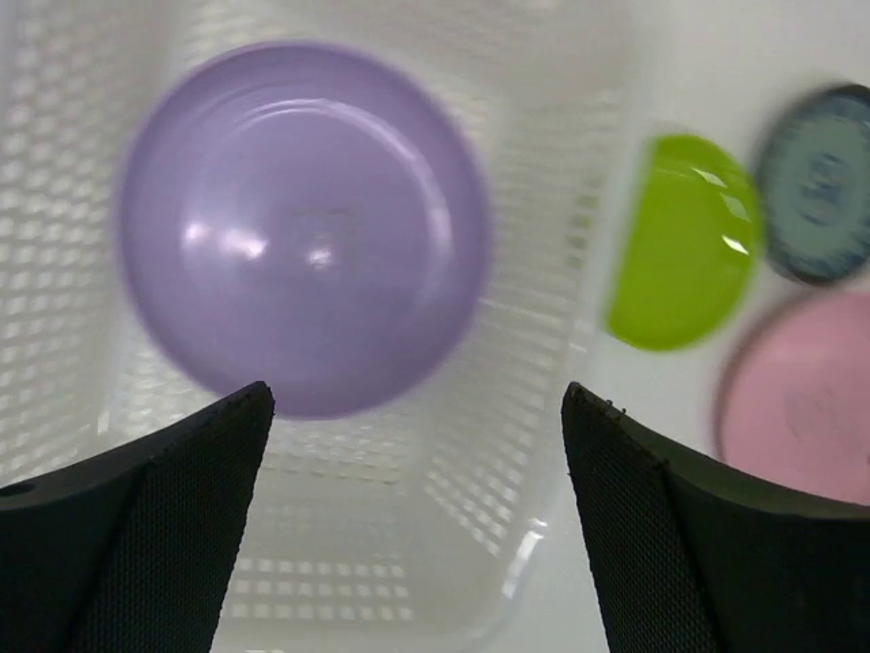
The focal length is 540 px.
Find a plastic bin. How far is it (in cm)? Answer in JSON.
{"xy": [397, 520], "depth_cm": 33.6}
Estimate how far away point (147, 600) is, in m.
0.09
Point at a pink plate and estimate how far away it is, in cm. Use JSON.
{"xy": [795, 397], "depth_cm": 44.0}
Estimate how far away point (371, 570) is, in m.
0.29
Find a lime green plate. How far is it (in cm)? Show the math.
Position in the image: (696, 244)
Opposite edges: (668, 349), (721, 149)
Span in the image = √((721 - 668)² + (349 - 149)²) = 207 px
Actual span ≈ 14.2 cm
Distance from the camera = focal length · actual span / span in the image = 540 · 14.2 / 207 = 37.0 cm
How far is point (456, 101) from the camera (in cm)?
31.6
